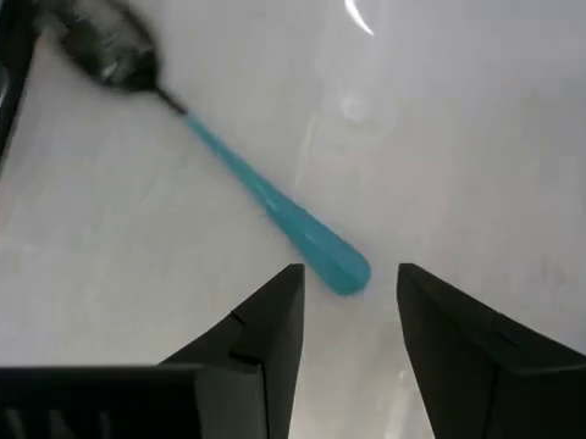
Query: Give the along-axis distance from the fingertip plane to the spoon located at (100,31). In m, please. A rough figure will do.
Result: About 0.08 meters, forward only.
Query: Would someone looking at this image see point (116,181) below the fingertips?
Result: No.
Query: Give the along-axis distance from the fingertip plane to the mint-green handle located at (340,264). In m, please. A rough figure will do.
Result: About 0.04 meters, forward only.
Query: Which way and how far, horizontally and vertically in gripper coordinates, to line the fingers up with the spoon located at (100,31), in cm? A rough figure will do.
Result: The alignment correction needed for the spoon located at (100,31) in the gripper's own frame is 10 centimeters to the left and 7 centimeters up.
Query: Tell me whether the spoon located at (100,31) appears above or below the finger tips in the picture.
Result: The spoon located at (100,31) appears above the finger tips in the picture.
